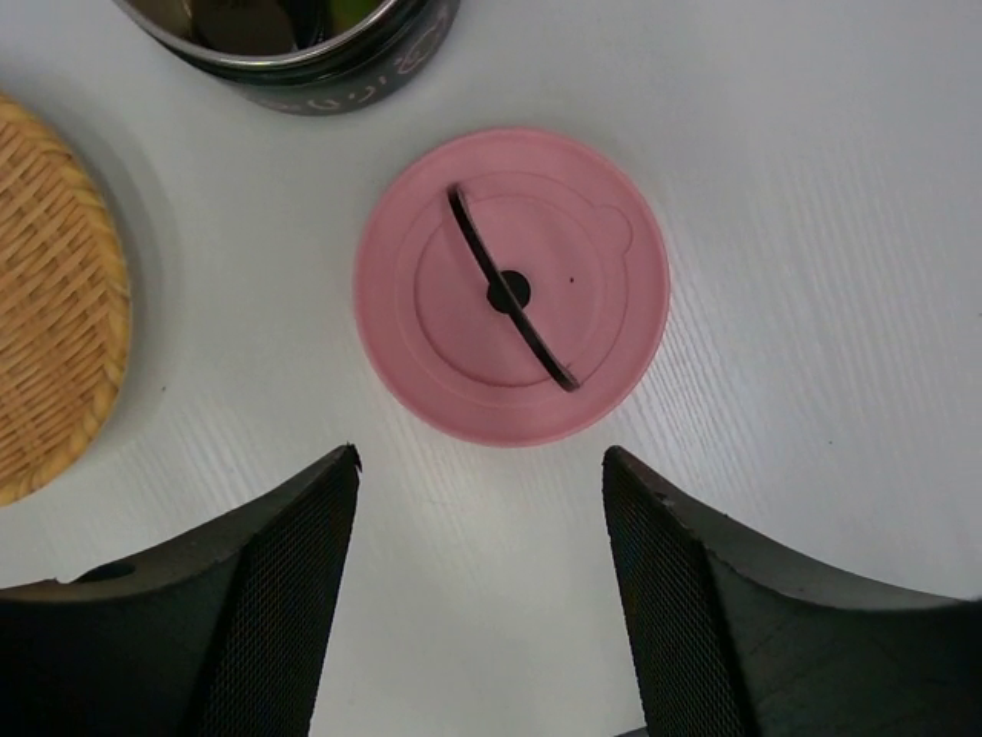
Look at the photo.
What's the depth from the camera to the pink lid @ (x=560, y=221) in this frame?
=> Its depth is about 23.0cm.
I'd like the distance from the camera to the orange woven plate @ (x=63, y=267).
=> Maybe 23.8cm.
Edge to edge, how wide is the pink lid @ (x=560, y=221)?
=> It's about 12.0cm across.
